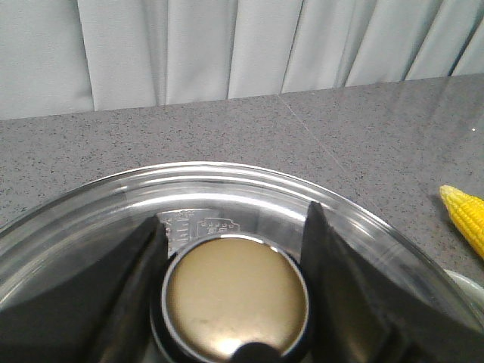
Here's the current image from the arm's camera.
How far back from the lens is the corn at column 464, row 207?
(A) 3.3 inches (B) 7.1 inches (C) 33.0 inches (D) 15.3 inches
(D)
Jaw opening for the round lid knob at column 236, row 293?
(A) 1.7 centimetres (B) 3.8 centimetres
(B)
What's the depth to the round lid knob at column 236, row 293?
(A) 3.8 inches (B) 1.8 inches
(A)
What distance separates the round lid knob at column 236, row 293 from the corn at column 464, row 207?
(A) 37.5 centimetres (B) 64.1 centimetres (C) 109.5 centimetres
(A)
